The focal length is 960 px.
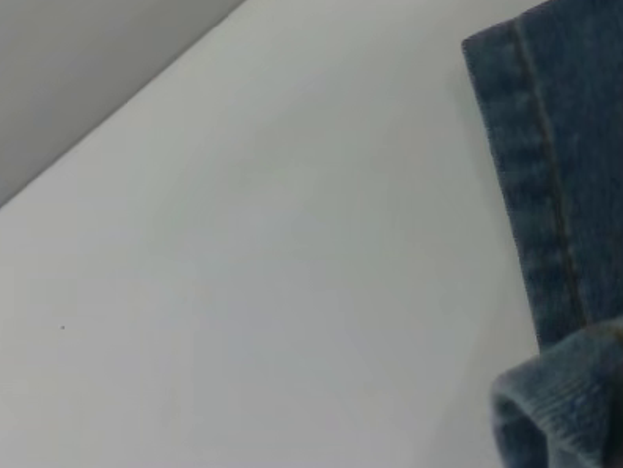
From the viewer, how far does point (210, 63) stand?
0.327 m

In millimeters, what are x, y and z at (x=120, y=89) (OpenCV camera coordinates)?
(-69, -53, 351)

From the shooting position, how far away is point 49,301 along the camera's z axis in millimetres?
341

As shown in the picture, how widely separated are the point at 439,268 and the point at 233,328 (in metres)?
0.071

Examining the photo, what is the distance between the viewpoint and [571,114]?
263mm

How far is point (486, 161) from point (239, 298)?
0.090 m

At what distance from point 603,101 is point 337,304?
0.323 feet

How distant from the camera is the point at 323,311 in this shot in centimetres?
29.7

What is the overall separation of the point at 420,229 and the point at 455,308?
0.085ft

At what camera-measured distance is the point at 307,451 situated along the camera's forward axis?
29.2cm

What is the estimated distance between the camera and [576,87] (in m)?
0.263

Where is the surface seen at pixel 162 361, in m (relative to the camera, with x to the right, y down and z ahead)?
(-0.049, 0.042, 0.318)

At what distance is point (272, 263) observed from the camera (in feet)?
1.005

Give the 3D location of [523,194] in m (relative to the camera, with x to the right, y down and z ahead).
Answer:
(0.059, -0.011, 0.265)

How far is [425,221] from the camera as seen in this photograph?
28.7 centimetres

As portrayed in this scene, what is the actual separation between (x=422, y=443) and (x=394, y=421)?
1.0 centimetres

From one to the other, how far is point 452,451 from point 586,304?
0.059 m

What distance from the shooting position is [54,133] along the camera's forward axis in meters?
0.364
